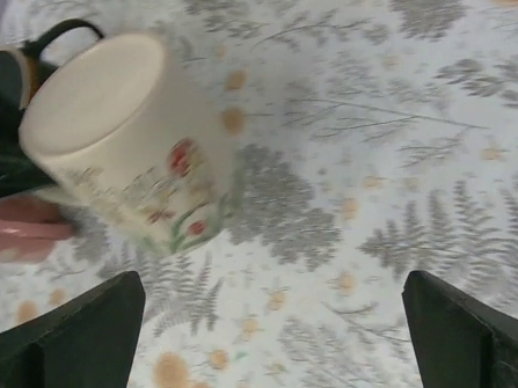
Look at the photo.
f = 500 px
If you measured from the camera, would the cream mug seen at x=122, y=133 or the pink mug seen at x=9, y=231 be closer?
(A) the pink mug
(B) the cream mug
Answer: B
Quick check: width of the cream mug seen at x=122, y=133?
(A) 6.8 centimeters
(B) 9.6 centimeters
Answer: B
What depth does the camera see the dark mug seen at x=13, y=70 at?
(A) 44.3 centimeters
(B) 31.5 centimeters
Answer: A
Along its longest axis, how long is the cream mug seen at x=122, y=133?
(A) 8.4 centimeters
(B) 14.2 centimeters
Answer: B
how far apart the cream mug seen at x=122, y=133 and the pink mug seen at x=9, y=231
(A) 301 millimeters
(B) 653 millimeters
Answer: A
